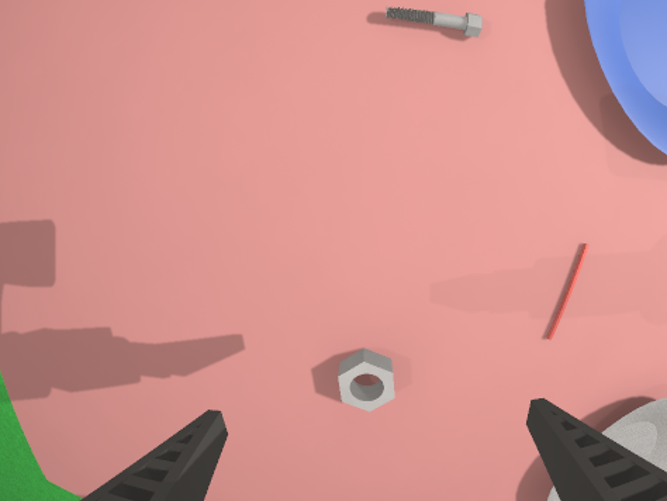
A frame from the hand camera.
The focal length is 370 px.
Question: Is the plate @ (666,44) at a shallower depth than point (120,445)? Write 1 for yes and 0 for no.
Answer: 1

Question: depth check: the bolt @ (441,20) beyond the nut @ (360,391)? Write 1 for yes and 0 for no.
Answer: 0

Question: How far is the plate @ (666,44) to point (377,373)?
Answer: 29.4 cm.

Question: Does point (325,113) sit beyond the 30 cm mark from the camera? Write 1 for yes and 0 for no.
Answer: 0

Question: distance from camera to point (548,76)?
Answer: 17.3 cm.

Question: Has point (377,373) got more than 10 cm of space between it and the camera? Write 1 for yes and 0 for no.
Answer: 1

